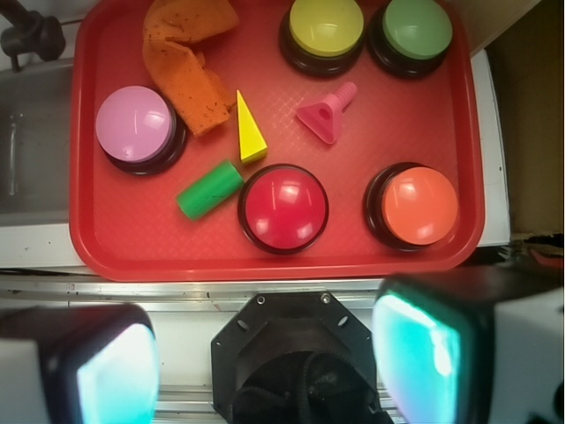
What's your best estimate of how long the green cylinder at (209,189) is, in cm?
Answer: 6 cm
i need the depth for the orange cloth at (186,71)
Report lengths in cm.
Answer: 26 cm
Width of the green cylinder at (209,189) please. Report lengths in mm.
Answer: 28 mm
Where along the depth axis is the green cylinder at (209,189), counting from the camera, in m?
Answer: 0.26 m
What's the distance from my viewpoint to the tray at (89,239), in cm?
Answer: 28 cm
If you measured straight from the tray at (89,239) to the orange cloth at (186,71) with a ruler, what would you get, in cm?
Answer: 19 cm
